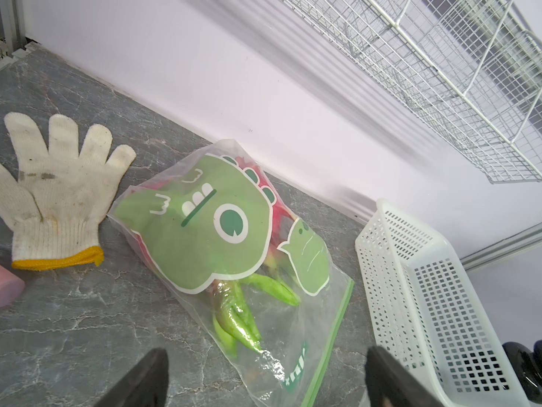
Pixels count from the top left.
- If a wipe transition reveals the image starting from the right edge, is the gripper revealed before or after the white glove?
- before
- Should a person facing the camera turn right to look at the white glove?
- yes
